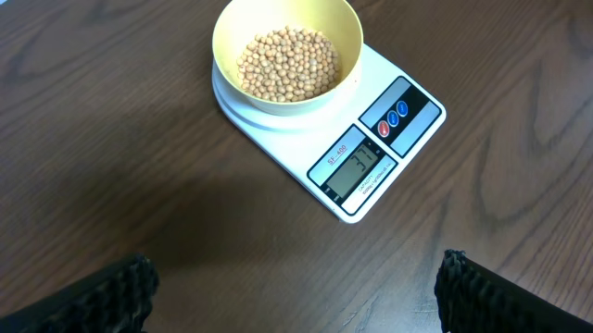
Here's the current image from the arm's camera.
how far till the fingertips are even with the scale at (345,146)
(in mm) Answer: 182
How much should the claw move across and up or down to aim at the bowl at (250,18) (mm)? Count right and down as positive. Answer: (-42, -74)
Work out how far left or right the scale is from the claw. (in mm) Positive means right. Answer: 42
What's the approach-axis offset to the bowl from the fingertips (mm)? Answer: 225
